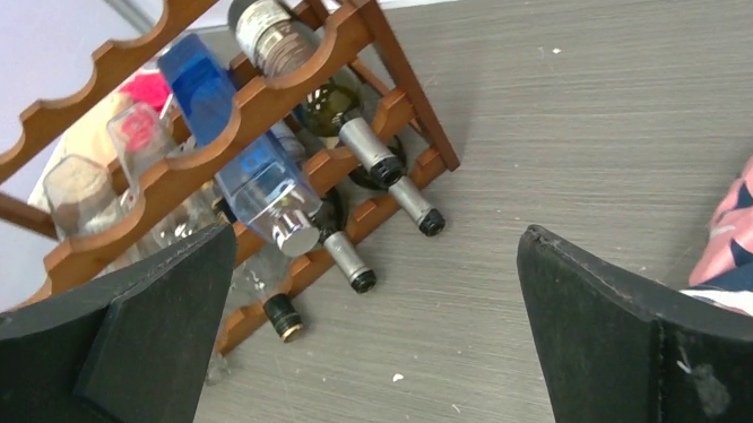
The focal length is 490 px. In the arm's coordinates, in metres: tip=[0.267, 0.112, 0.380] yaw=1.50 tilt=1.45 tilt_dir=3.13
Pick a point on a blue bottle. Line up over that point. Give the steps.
Blue bottle: pixel (273, 198)
Going straight down, the gripper lands at: (530, 397)
Error right in the image ~ -0.161 m
Error up in the image ~ 0.135 m
Image right, in the arm's axes = (cos(yaw), sin(yaw)) = (cos(1.50), sin(1.50)) = (0.071, 0.997)
Image up, in the arm's axes = (-sin(yaw), cos(yaw)) = (-0.997, 0.071)
Move = error right * image right + error up * image up = -0.161 * (0.071, 0.997) + 0.135 * (-0.997, 0.071) = (-0.146, -0.151) m
New position = tip + move = (0.267, 0.112) + (-0.146, -0.151) = (0.121, -0.039) m
Distance to move = sqrt((-0.146)**2 + (-0.151)**2) = 0.210 m
Lined up to begin with (within 0.02 m)? 0.210 >= 0.02, so no
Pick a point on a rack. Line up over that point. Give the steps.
Rack: pixel (356, 23)
Going straight down, the gripper lands at: (530, 397)
Error right in the image ~ -0.060 m
Error up in the image ~ 0.233 m
Image right, in the arm's axes = (cos(yaw), sin(yaw)) = (cos(1.50), sin(1.50)) = (0.071, 0.997)
Image up, in the arm's axes = (-sin(yaw), cos(yaw)) = (-0.997, 0.071)
Move = error right * image right + error up * image up = -0.060 * (0.071, 0.997) + 0.233 * (-0.997, 0.071) = (-0.237, -0.043) m
New position = tip + move = (0.267, 0.112) + (-0.237, -0.043) = (0.030, 0.069) m
Distance to move = sqrt((-0.237)**2 + (-0.043)**2) = 0.241 m
Lined up to begin with (within 0.02 m)? 0.241 >= 0.02, so no
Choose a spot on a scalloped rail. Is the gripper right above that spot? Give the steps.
Scalloped rail: pixel (369, 215)
Going straight down, the gripper lands at: (530, 397)
Error right in the image ~ -0.141 m
Error up in the image ~ 0.190 m
Image right, in the arm's axes = (cos(yaw), sin(yaw)) = (cos(1.50), sin(1.50)) = (0.071, 0.997)
Image up, in the arm's axes = (-sin(yaw), cos(yaw)) = (-0.997, 0.071)
Move = error right * image right + error up * image up = -0.141 * (0.071, 0.997) + 0.190 * (-0.997, 0.071) = (-0.199, -0.127) m
New position = tip + move = (0.267, 0.112) + (-0.199, -0.127) = (0.068, -0.015) m
Distance to move = sqrt((-0.199)**2 + (-0.127)**2) = 0.236 m
Lined up (within 0.02 m)? 0.236 >= 0.02, so no
